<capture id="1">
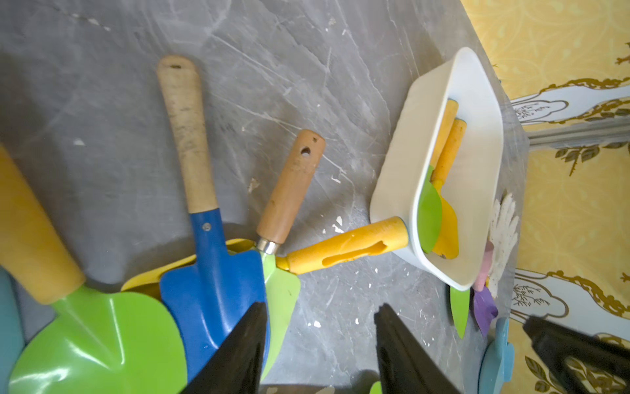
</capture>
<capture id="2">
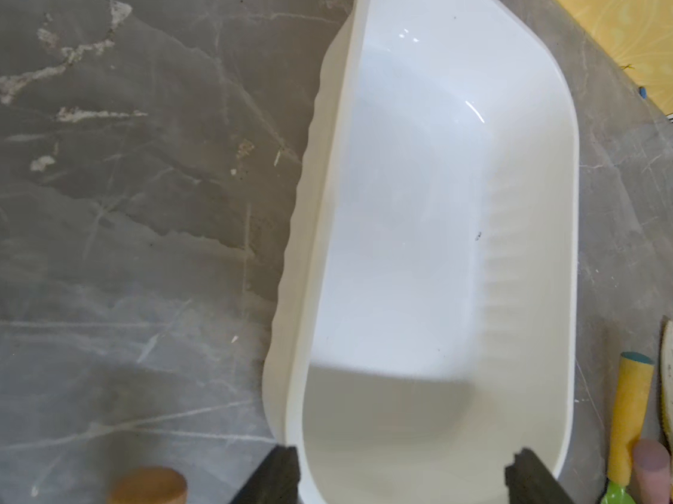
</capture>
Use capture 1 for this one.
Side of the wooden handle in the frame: left.
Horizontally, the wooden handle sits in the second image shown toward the left.
